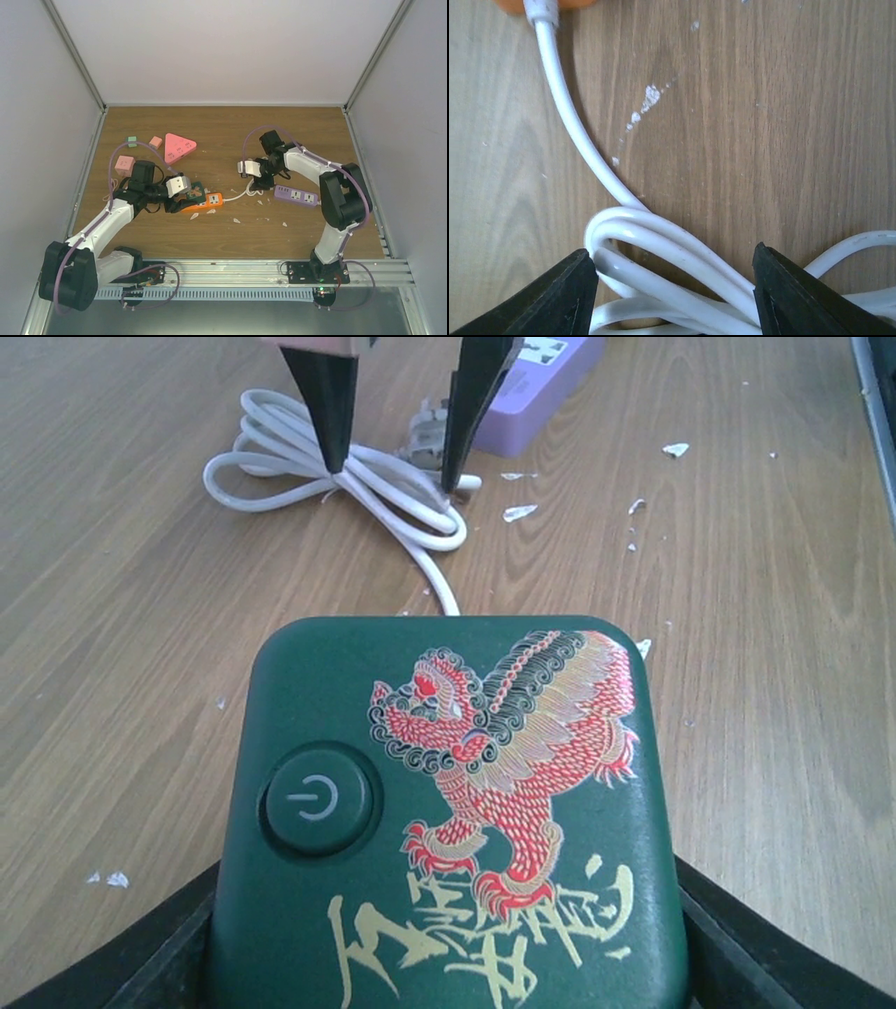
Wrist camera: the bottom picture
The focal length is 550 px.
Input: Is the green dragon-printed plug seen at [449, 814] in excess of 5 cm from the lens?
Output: yep
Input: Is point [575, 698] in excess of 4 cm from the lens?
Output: yep
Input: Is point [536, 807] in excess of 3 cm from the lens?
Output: yep
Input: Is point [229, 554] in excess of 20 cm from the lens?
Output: yep
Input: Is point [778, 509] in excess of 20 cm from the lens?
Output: yep
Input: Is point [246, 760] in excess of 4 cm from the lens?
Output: yep
